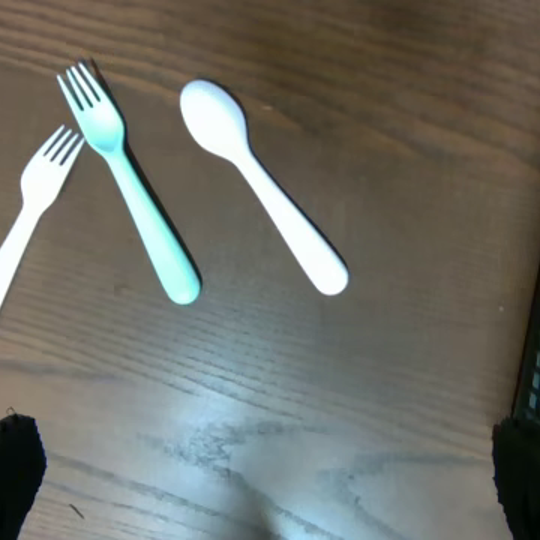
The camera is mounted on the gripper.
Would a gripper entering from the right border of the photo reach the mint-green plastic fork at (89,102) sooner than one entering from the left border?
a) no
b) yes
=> a
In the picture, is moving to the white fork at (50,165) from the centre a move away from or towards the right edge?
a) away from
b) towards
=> a
